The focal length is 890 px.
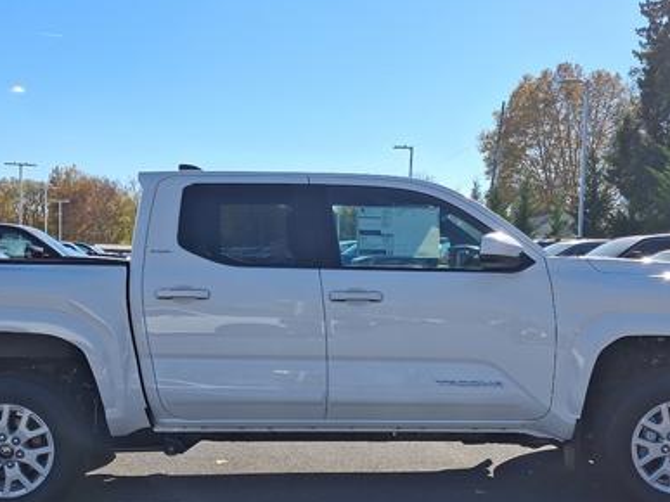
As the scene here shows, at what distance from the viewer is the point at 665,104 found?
51.2 metres

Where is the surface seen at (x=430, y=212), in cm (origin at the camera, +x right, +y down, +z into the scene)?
(57, -23, 541)

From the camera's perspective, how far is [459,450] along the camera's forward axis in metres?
7.04

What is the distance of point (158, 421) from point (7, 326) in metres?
1.02

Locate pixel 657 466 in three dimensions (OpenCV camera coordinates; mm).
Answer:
(1901, 1275, 5278)

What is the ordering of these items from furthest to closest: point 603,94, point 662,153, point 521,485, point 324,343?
point 603,94
point 662,153
point 521,485
point 324,343

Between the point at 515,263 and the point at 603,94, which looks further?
the point at 603,94

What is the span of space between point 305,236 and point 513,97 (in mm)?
63924

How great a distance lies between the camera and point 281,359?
5109 millimetres

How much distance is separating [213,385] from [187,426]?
326 millimetres

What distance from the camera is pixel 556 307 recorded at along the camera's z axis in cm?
522

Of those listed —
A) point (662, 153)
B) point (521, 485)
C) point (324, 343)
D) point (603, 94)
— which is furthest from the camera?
point (603, 94)

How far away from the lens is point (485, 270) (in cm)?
523

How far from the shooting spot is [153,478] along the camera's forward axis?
6.09m

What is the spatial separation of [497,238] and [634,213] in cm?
3728

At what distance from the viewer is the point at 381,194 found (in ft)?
17.9

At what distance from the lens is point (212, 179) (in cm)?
540

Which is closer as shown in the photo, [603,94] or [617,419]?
[617,419]

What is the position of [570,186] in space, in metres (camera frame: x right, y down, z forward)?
(16.53, -4.51, 64.00)

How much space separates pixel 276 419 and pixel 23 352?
1548mm

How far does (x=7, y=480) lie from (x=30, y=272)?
47.4 inches

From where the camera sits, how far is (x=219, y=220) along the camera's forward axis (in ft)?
17.4

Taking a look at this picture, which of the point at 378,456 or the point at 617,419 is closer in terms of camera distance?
the point at 617,419
